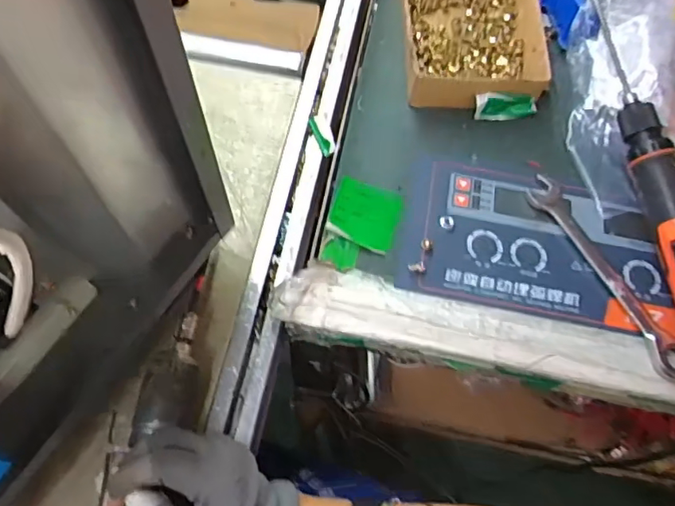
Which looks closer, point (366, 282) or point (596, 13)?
point (366, 282)

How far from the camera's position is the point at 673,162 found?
49.1 cm

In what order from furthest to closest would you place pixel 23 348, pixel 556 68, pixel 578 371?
pixel 556 68
pixel 578 371
pixel 23 348

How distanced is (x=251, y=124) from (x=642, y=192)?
1.245ft

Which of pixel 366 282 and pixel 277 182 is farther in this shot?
pixel 277 182

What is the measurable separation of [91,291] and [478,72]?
434 millimetres

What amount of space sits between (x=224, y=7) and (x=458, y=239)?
596 mm

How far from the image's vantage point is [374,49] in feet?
1.951

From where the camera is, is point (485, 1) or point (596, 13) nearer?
point (596, 13)

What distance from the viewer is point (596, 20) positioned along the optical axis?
1.822 ft

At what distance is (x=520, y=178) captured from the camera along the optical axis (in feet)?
1.771

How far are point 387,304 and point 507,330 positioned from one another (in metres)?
0.105

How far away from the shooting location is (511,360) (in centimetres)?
47.3

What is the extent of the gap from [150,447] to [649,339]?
409mm

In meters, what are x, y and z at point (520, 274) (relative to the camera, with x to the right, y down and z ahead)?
(0.163, 0.019, 0.500)

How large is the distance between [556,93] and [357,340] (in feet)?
1.090

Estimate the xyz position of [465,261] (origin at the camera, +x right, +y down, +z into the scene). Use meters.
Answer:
(0.116, 0.008, 0.506)

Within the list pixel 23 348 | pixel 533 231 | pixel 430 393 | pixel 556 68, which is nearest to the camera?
pixel 23 348

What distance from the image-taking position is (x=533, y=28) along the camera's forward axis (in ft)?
1.902

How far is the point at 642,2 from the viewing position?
0.537 metres

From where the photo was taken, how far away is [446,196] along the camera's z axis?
53.1 centimetres

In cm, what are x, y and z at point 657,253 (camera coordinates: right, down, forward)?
(27.8, 0.0, 49.1)

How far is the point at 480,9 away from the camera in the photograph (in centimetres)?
61.7
